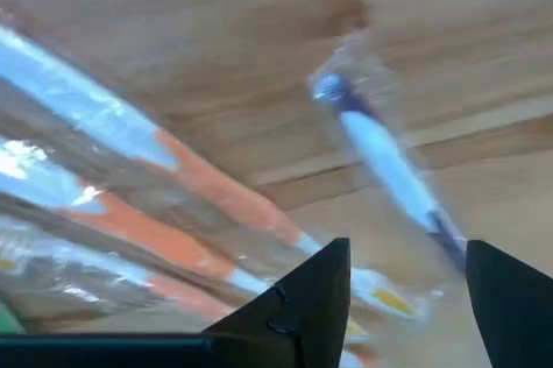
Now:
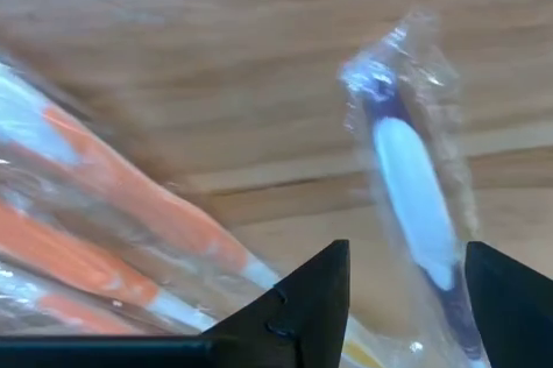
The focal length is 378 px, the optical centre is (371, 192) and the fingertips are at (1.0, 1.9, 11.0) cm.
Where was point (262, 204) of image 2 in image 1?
[308, 189]
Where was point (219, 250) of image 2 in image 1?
[277, 230]
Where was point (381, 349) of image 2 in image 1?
[407, 295]
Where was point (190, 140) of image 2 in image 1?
[257, 145]
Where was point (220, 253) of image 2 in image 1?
[277, 231]
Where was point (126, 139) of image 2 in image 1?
[211, 149]
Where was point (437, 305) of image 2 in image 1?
[445, 258]
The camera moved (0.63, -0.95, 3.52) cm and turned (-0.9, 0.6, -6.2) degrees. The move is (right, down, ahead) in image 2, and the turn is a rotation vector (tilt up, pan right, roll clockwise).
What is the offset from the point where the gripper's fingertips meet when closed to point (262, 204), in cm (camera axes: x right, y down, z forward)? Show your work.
Same point in image 1: (308, 189)
Lens distortion: small
With the camera's turn undone = (308, 189) rotated by (0.9, -0.6, 6.2) degrees = (305, 176)
Parallax in x = 305 - 262 = 43 px
Pixels from centre = 305 - 371 = -66 px
Depth = (focal length * move right - pixels from centre * move ahead) / parallax = (378 * 0.63 - (-66) * 3.52) / 43 = (238.14 - (-232.32)) / 43 = 470.46 / 43 = 10.9 cm
Right of the camera = (x - centre x) * depth / focal length = (262 - 371) * 10.9 / 378 = -3.1 cm
Down from the camera = (y - centre y) * depth / focal length = (204 - 192) * 10.9 / 378 = 0.3 cm
From the fingertips = (right, down, depth) - fingertips = (-3.1, 0.3, 10.9) - (1.0, 1.9, 11.0) = (-4.1, -1.6, -0.1) cm
Between the fingers? maybe
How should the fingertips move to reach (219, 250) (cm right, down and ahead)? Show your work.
Same point in image 1: (277, 230)
Lens distortion: small
With the camera's turn undone = (277, 230) rotated by (0.9, -0.6, 6.2) degrees = (270, 214)
Parallax in x = 270 - 219 = 51 px
Pixels from centre = 270 - 371 = -101 px
Depth = (focal length * move right - pixels from centre * move ahead) / parallax = (378 * 0.63 - (-101) * 3.52) / 51 = (238.14 - (-355.52)) / 51 = 593.66 / 51 = 11.6 cm
Right of the camera = (x - centre x) * depth / focal length = (219 - 371) * 11.6 / 378 = -4.7 cm
Down from the camera = (y - centre y) * depth / focal length = (250 - 192) * 11.6 / 378 = 1.8 cm
From the fingertips = (right, down, depth) - fingertips = (-4.7, 1.8, 11.6) - (1.0, 1.9, 11.0) = (-5.7, -0.1, 0.6) cm
Between the fingers? no
